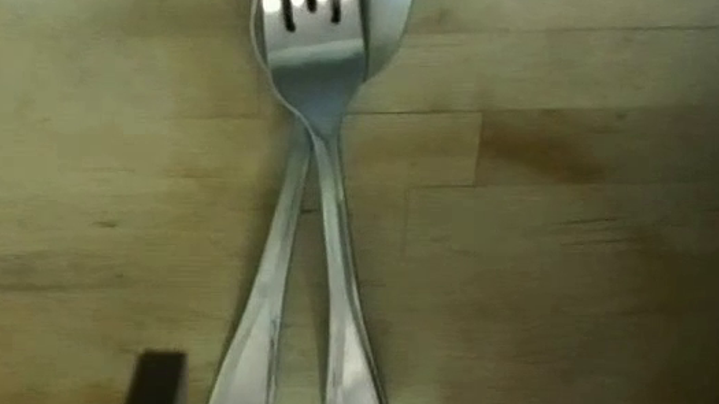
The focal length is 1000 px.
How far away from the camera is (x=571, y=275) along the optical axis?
0.326 m

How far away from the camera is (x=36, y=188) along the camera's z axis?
287mm

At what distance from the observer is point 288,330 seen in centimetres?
31.9

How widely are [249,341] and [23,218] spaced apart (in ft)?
0.262

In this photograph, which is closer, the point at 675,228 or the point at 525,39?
the point at 525,39

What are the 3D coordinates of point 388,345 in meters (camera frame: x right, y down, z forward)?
(0.009, 0.047, 0.327)

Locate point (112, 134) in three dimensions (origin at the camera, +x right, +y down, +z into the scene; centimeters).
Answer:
(-7.1, -1.9, 28.4)

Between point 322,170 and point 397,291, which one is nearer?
point 322,170

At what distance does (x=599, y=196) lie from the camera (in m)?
0.316

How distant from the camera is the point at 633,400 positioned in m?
0.350

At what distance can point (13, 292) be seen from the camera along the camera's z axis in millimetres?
299

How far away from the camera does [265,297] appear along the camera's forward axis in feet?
1.015

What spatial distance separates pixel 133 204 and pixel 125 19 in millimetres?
55

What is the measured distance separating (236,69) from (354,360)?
0.102 meters

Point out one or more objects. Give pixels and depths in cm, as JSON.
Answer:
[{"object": "bench", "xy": [582, 318], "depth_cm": 33.3}]

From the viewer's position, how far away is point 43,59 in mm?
273

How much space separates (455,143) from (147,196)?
9.2 centimetres
